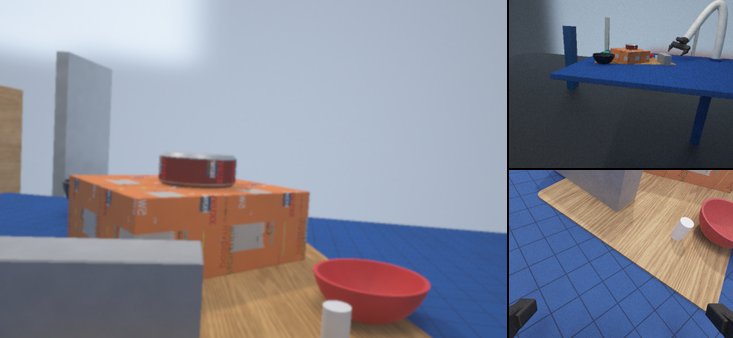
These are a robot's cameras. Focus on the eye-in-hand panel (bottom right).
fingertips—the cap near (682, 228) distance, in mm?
133 millimeters
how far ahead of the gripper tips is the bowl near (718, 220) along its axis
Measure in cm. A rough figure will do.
16 centimeters
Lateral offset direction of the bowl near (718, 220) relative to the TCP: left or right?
right
